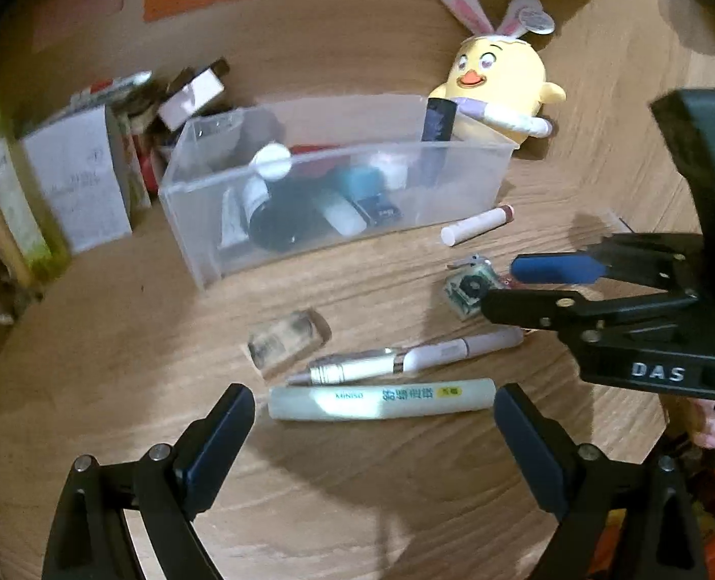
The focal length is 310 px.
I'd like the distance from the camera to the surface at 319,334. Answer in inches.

6.8 inches.

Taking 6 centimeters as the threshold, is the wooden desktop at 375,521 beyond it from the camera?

Yes.

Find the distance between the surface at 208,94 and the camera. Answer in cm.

25.6 centimeters.

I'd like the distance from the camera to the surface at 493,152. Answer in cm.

20.9 centimeters.

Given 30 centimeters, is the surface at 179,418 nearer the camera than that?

Yes.

